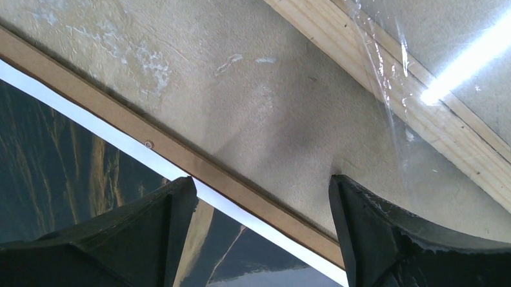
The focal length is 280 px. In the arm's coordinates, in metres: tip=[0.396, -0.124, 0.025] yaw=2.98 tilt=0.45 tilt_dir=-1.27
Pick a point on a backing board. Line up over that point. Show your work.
Backing board: pixel (97, 102)
Where the gripper would land: (267, 172)
Gap right in the picture: about -0.094 m
Gap up in the picture: about 0.036 m
Picture right, in the arm's axes = (cos(yaw), sin(yaw)) = (cos(2.98), sin(2.98)) = (-0.987, 0.161)
Picture up, in the arm's axes = (-sin(yaw), cos(yaw)) = (-0.161, -0.987)
Move = gap right * picture right + gap up * picture up = -0.094 * (-0.987, 0.161) + 0.036 * (-0.161, -0.987) = (0.087, -0.051) m
New position = tip + move = (0.396, -0.124) + (0.087, -0.051) = (0.483, -0.175) m
Length of the move = sqrt(0.087^2 + (-0.051)^2) = 0.101 m
Lined up before the move (within 0.02 m)? 0.101 >= 0.02, so no
